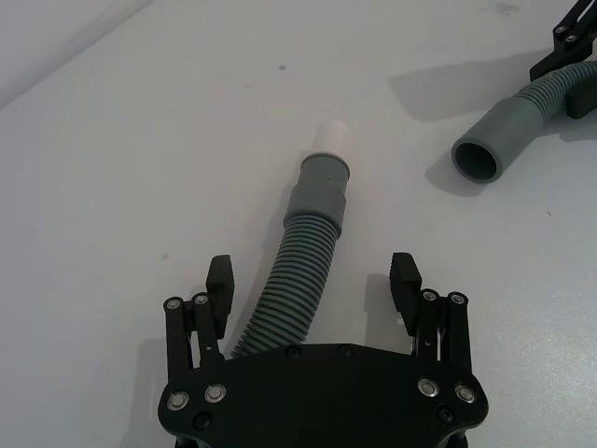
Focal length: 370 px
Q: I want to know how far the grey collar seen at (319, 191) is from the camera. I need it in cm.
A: About 15.2cm
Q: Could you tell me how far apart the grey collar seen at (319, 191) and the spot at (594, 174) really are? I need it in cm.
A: About 16.4cm
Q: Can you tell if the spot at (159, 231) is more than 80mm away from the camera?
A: Yes
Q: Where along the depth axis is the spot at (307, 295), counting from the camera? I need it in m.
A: About 0.128m
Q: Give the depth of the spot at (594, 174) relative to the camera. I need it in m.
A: About 0.202m
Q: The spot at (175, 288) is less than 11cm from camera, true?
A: No
